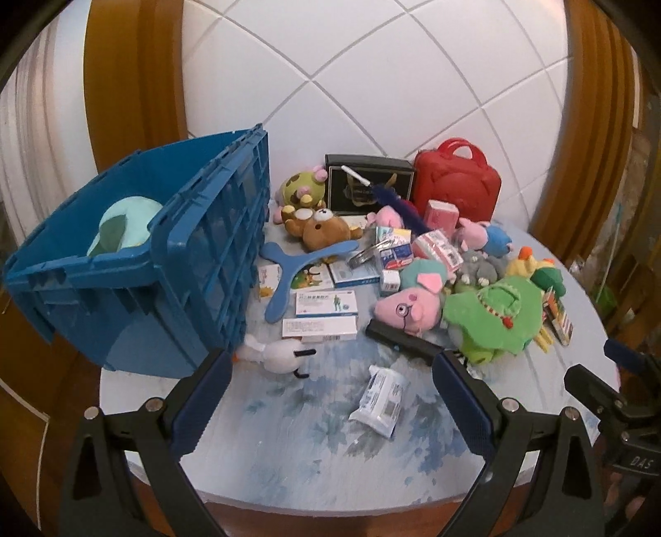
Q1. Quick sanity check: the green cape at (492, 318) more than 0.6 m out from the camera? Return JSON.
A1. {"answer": false}

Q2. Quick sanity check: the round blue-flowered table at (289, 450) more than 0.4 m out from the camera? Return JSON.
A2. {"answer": false}

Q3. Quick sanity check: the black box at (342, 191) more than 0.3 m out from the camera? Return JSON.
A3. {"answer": true}

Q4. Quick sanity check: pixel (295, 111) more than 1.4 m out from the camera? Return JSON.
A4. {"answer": false}

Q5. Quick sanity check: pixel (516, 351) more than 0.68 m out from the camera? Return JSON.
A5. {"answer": false}

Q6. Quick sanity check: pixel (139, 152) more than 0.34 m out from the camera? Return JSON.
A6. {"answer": true}

